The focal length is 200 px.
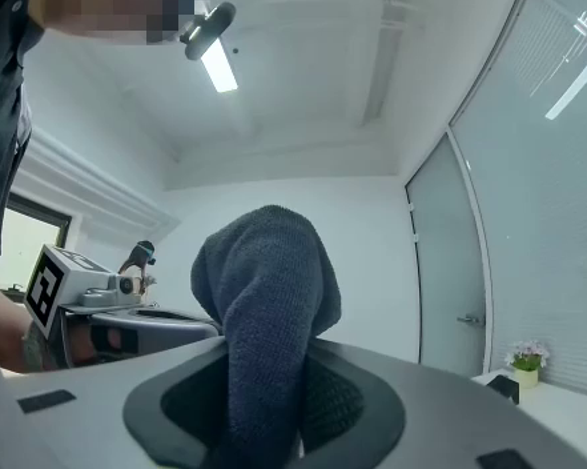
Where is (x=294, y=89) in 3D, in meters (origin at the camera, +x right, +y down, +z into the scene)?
(0.059, -1.744, 2.131)

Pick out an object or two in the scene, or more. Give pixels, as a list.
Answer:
- cloth (268, 307)

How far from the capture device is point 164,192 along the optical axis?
8.266 feet

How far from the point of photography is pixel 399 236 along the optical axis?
6.595ft

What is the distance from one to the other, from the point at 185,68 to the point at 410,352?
12.222ft

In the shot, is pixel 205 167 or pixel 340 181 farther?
pixel 205 167

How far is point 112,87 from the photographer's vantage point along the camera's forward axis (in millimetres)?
1433

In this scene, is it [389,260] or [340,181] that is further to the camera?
[340,181]

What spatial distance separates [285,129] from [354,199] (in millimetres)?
1374

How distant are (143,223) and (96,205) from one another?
0.727m

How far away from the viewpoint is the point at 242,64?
5.707 feet

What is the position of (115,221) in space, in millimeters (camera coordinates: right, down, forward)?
(-2037, -146, 1777)

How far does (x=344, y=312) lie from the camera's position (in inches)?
74.40

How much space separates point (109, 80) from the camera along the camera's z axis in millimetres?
1372

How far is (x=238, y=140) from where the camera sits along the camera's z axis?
2.640 metres

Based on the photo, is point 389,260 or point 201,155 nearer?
point 389,260

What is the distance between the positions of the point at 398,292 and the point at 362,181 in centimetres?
123.0

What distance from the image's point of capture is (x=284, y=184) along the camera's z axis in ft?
7.593
